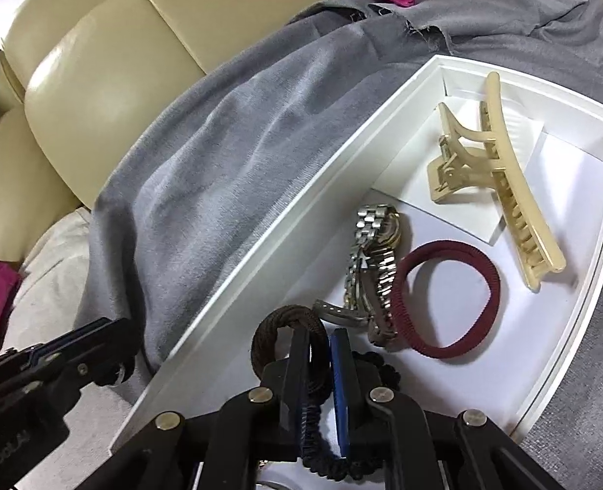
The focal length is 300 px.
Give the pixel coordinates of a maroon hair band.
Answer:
(448, 300)

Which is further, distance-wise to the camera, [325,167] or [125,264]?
[125,264]

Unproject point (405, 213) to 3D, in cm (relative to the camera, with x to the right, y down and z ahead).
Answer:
(5.6, -1.7, 15.5)

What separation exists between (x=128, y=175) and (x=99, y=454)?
27.5 centimetres

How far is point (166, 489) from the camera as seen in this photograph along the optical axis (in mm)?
45

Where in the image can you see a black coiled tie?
(333, 460)

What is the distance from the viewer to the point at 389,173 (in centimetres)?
17.0

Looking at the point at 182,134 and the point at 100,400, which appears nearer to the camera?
the point at 100,400

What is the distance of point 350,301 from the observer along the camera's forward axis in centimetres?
13.8

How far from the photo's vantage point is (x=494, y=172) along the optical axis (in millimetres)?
117

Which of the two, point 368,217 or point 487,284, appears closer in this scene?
point 487,284

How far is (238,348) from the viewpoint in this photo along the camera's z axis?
0.155 meters

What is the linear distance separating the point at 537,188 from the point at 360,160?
0.103m

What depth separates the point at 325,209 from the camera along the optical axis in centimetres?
15.5

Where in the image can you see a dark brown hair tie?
(269,334)

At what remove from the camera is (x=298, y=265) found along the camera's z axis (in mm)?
158

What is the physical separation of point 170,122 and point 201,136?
0.060 meters

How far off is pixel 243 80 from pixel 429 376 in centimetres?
31.3

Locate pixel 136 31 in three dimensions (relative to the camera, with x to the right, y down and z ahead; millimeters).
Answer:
(-199, -256, 251)

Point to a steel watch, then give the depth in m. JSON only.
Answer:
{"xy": [372, 265], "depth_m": 0.141}

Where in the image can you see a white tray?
[232,270]

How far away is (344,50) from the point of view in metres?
0.248
